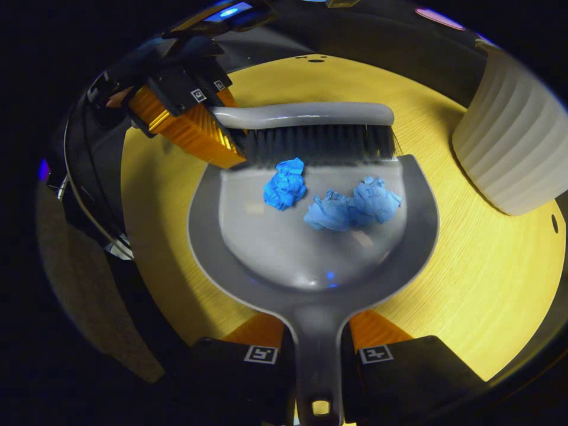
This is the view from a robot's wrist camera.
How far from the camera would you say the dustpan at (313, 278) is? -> 14.4 cm.
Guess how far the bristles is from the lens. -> 15.9 cm.
